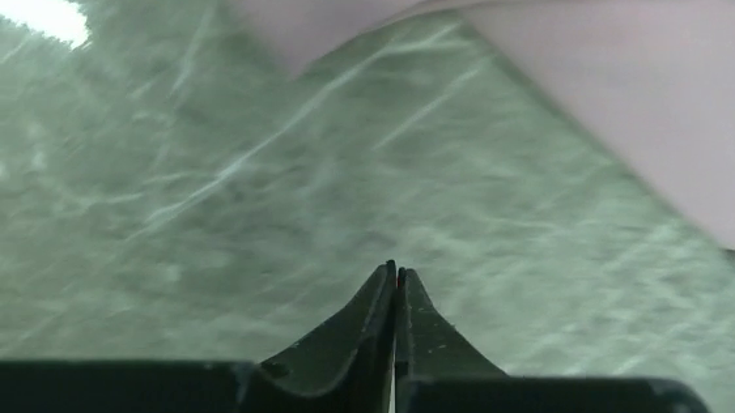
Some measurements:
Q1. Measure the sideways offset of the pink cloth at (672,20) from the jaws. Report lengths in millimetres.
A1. 115 mm right

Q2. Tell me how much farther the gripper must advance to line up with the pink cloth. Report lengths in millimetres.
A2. 126 mm

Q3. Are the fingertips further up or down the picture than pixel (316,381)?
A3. up

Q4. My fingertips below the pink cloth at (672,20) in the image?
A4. yes

